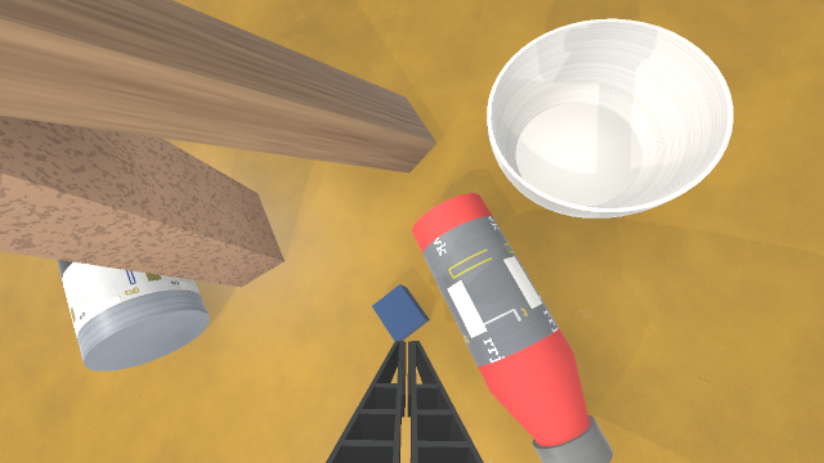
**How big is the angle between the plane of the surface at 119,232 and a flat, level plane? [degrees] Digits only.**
90

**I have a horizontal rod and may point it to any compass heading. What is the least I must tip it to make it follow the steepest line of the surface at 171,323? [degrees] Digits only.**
90

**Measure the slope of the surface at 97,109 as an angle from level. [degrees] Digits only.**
90

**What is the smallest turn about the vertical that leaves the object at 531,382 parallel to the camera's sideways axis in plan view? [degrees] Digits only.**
65

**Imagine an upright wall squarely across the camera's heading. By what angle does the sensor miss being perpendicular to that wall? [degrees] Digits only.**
20

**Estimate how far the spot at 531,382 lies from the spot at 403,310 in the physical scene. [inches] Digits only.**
3

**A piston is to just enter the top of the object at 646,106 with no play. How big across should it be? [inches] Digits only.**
4

